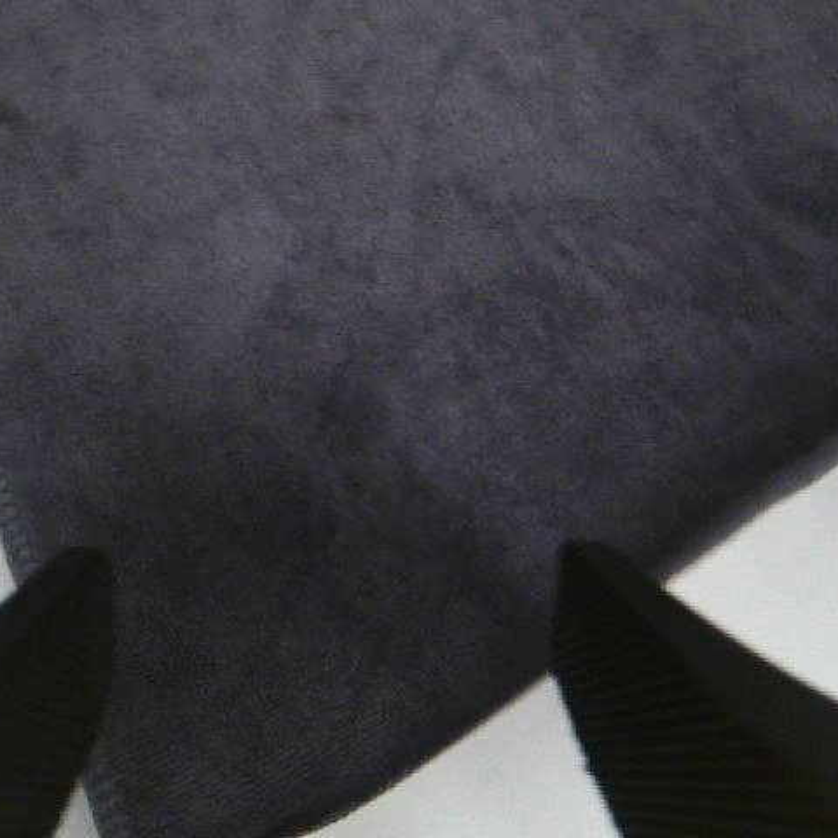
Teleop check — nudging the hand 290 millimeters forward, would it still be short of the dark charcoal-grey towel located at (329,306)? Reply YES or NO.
NO

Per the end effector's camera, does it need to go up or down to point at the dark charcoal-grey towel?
up

